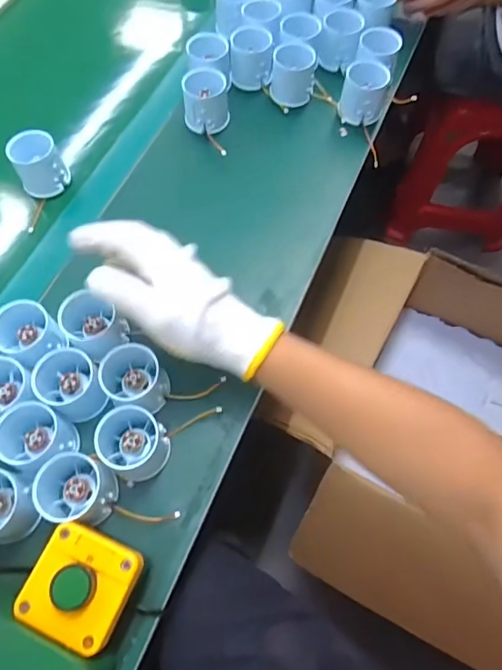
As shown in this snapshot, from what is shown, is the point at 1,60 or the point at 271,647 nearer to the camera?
the point at 271,647

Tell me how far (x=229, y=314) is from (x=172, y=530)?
0.613 ft

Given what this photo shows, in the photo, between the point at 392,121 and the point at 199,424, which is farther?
the point at 392,121

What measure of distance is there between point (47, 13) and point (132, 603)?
1370mm

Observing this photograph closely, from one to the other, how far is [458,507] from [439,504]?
0.045 feet

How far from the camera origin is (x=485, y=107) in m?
1.14

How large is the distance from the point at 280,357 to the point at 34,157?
14.95 inches

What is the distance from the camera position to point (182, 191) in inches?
24.50

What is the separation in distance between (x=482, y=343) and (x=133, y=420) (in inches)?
32.23

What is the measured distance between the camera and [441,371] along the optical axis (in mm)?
958

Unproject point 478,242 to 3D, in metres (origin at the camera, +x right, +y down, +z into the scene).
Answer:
(0.712, -0.291, 1.483)

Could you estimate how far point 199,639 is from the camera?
1.349 ft

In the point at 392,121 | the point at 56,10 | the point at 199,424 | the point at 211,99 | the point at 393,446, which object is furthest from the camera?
the point at 392,121

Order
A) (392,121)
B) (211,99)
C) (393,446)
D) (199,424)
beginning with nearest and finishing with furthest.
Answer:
(393,446) → (199,424) → (211,99) → (392,121)

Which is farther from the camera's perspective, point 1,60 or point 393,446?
point 1,60

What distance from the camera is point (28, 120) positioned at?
136.9 centimetres

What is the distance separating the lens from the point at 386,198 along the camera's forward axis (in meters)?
1.42

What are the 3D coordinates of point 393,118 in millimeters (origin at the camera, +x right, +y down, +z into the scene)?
(420, -639, 1395)

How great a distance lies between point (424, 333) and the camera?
0.99 m

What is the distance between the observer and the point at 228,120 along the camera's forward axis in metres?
0.61

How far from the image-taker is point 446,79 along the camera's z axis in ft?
3.61

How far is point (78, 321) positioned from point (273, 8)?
486 millimetres

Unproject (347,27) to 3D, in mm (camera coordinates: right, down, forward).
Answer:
(126, -402, 619)
